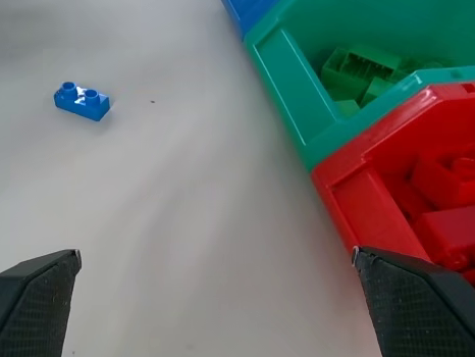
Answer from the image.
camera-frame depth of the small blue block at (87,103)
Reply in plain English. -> The small blue block at (87,103) appears at a camera distance of 25cm.
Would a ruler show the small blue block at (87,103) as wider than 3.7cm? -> no
